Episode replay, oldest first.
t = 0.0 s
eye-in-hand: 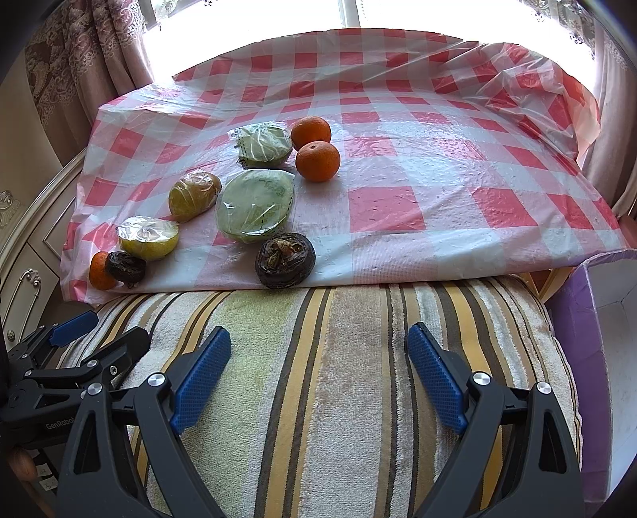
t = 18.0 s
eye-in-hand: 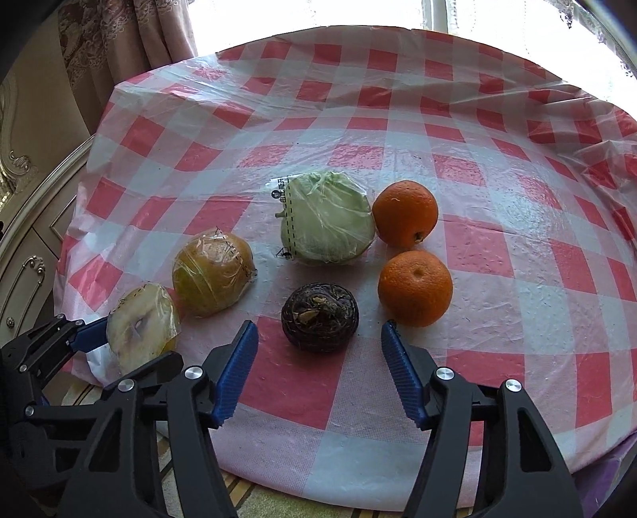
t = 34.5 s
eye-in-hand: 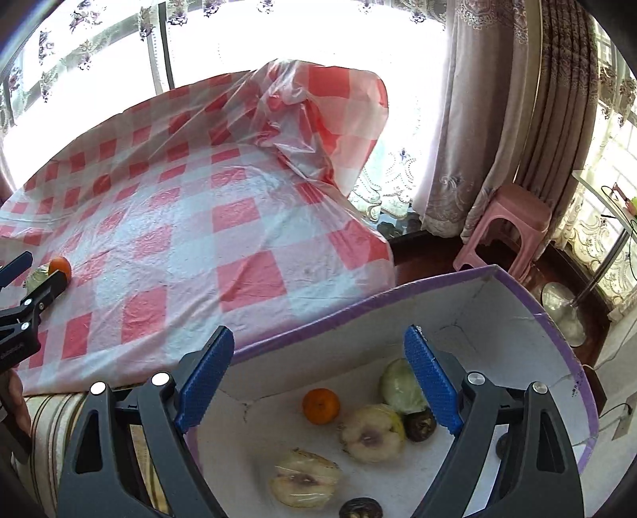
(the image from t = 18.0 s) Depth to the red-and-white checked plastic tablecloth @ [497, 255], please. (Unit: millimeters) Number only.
150
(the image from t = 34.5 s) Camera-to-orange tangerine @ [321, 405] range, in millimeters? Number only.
202
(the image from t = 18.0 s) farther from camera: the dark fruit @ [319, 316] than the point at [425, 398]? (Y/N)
Y.
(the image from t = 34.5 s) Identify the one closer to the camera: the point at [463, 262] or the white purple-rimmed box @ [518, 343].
white purple-rimmed box @ [518, 343]
